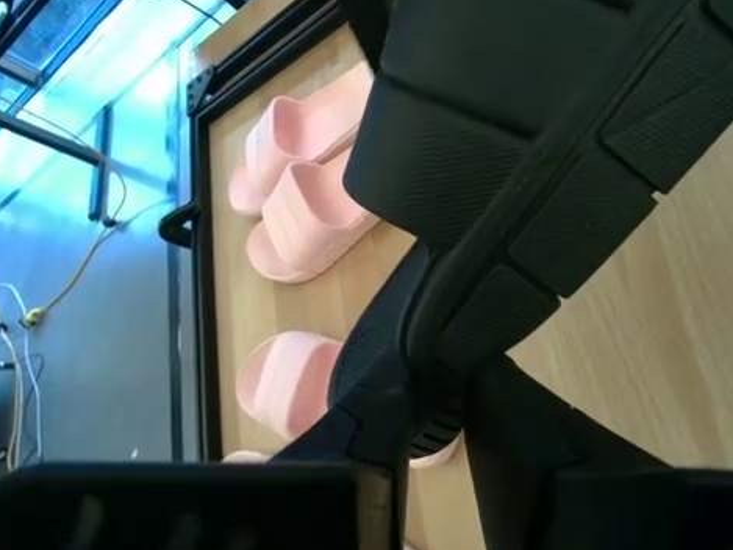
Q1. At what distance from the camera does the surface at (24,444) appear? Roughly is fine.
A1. around 286 centimetres

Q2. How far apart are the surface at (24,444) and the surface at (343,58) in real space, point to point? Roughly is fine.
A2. around 316 centimetres

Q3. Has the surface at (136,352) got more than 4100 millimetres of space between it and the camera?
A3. no

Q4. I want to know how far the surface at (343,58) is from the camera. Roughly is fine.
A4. around 63 centimetres

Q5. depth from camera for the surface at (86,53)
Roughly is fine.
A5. around 378 centimetres

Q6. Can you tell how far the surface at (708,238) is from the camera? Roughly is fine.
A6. around 34 centimetres

